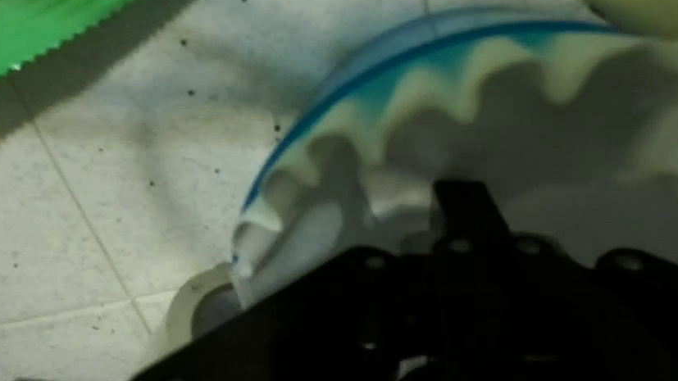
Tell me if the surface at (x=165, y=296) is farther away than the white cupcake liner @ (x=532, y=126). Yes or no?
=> Yes
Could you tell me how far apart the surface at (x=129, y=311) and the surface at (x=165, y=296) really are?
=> 0.014m
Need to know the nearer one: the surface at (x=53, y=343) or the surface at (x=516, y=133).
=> The surface at (x=516, y=133)
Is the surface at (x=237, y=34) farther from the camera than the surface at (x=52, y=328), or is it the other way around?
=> The surface at (x=52, y=328)
